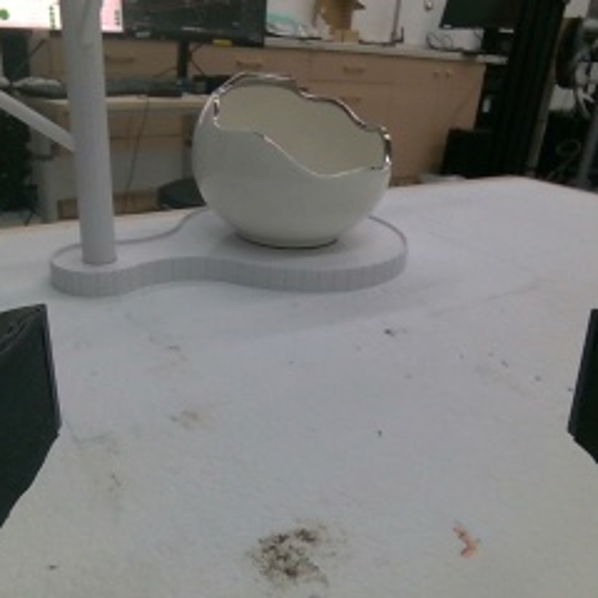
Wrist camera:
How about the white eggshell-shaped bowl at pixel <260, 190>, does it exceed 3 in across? yes
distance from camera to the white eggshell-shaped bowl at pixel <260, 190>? 0.326 m from the camera.
